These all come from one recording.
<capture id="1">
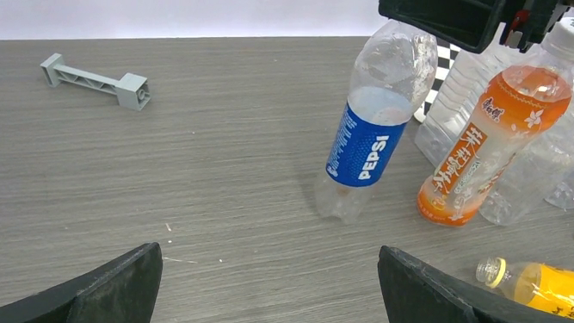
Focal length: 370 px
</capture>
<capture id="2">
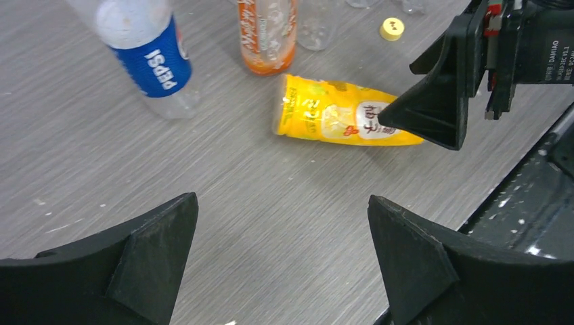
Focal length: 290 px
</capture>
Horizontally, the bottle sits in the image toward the left.
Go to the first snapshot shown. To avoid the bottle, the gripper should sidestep left.
